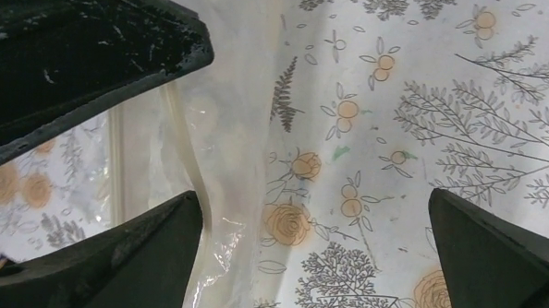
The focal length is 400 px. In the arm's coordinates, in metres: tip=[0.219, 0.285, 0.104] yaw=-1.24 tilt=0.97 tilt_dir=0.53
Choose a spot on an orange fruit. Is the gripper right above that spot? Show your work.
Orange fruit: pixel (350, 207)
Spot straight below the gripper: (364, 191)
Error right in the picture ≈ -0.010 m
Error up in the picture ≈ -0.009 m
Picture right, in the arm's axes = (cos(yaw), sin(yaw)) = (cos(-1.24), sin(-1.24)) = (0.325, -0.946)
Picture up, in the arm's axes = (-sin(yaw), cos(yaw)) = (0.946, 0.325)
Move = error right × picture right + error up × picture up = -0.010 × (0.325, -0.946) + (-0.009) × (0.946, 0.325) = (-0.012, 0.007) m
New position = tip + move = (0.219, 0.285) + (-0.012, 0.007) = (0.207, 0.292) m
Distance to move = √((-0.012)² + 0.007²) = 0.014 m
Lined up (within 0.02 m)? 0.014 < 0.02, so yes
